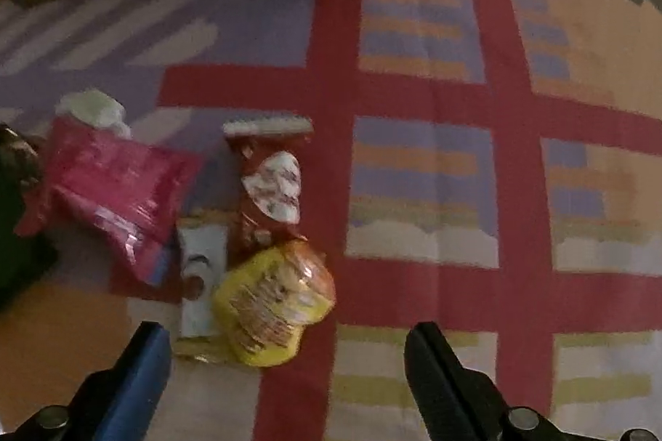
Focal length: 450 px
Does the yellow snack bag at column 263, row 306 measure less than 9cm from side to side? yep
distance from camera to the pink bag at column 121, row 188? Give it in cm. Depth: 16.2cm.
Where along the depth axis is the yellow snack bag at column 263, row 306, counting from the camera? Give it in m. The depth is 0.146m.
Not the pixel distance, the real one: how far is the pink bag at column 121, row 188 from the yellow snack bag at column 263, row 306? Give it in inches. Best guess: 2.7in.
